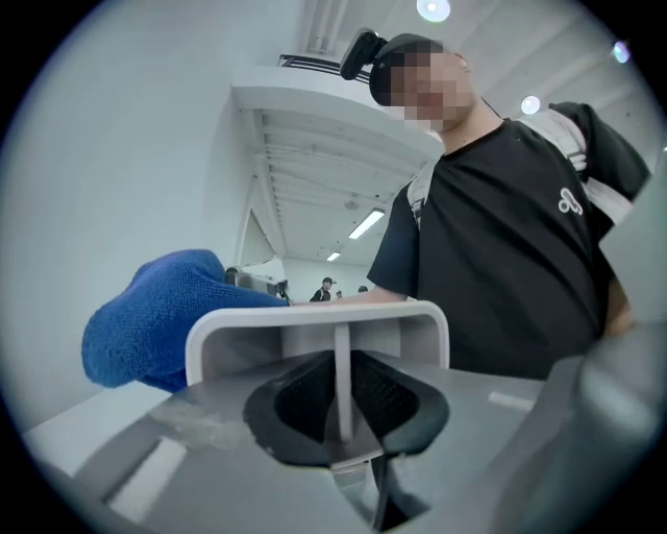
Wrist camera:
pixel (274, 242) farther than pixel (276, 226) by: 0.68 m
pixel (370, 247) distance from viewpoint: 3.94 m
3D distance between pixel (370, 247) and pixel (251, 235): 2.74 m
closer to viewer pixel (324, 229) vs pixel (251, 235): pixel (251, 235)
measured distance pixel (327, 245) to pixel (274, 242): 1.33 m
